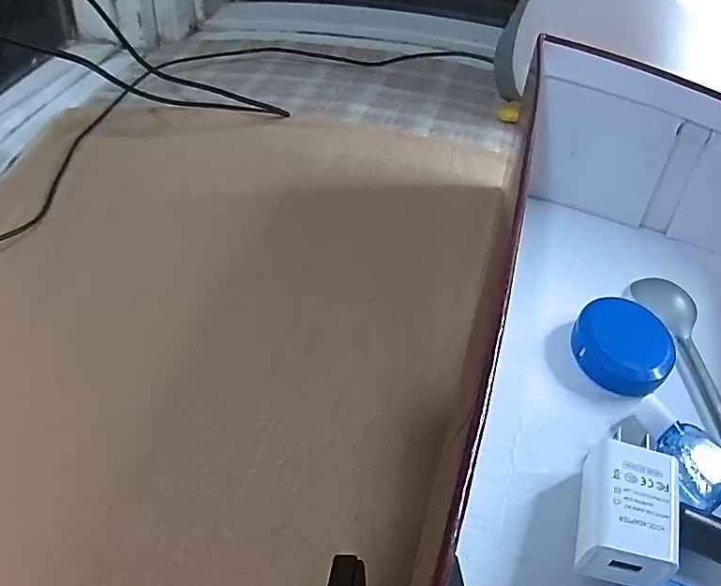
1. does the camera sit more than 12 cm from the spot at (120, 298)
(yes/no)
yes
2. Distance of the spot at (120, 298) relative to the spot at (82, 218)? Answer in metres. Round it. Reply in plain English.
The distance from the spot at (82, 218) to the spot at (120, 298) is 0.08 m.
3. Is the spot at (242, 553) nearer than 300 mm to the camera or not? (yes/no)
yes
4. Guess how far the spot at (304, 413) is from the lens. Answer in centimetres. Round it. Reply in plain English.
The spot at (304, 413) lies at roughly 22 cm from the camera.
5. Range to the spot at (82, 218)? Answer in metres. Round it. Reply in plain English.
The camera is separated from the spot at (82, 218) by 0.31 m.
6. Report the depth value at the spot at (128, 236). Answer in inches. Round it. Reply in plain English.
The depth of the spot at (128, 236) is 12 in.
